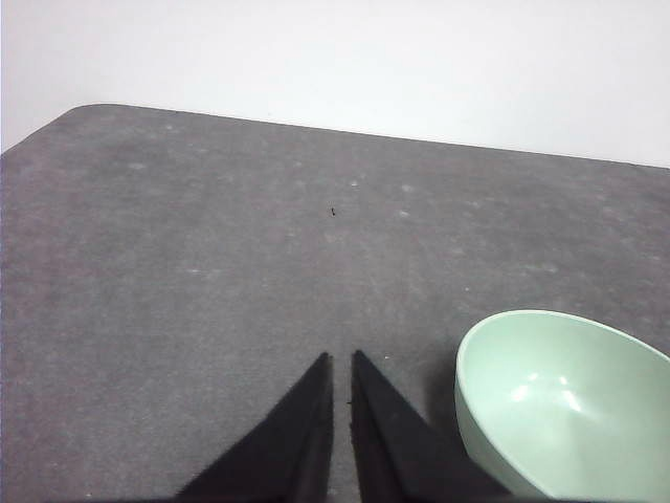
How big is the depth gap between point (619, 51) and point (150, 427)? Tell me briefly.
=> By about 43.6 centimeters.
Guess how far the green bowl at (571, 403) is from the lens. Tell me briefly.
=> About 29.0 centimeters.
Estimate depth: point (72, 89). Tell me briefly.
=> About 66.1 centimeters.
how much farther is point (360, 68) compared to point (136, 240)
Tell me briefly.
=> 28.1 centimeters farther.
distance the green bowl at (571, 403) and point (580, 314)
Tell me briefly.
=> Roughly 11.8 centimeters.
